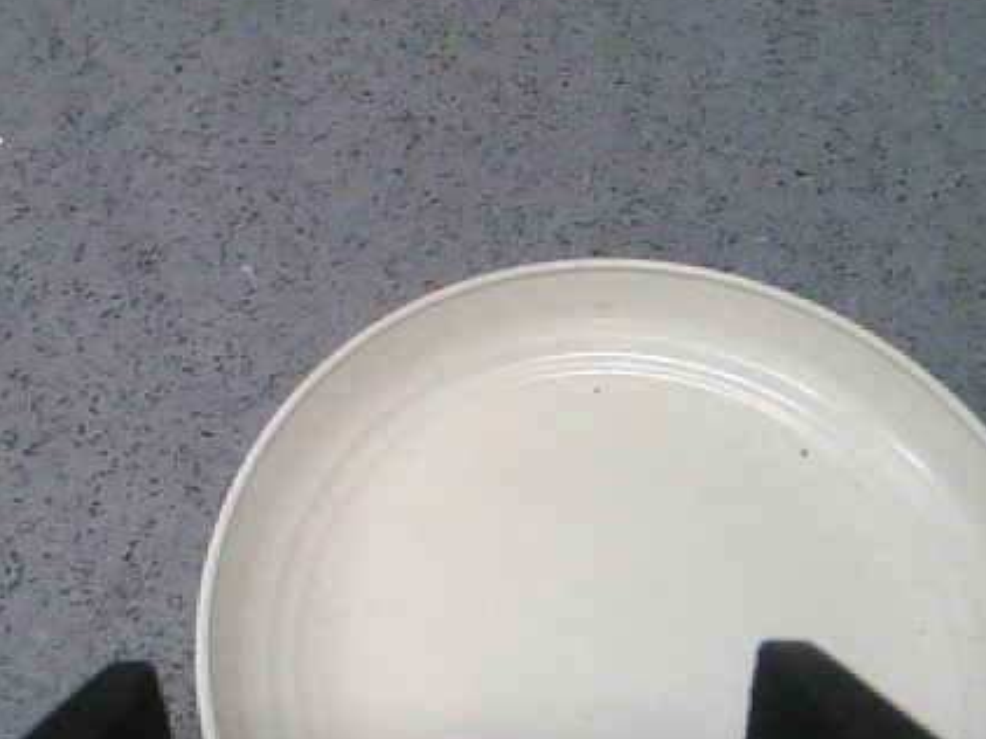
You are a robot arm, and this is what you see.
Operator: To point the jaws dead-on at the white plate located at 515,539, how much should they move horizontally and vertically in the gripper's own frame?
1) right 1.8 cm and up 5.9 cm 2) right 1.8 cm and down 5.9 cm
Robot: 2
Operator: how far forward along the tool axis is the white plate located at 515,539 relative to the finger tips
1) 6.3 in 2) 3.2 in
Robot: 1
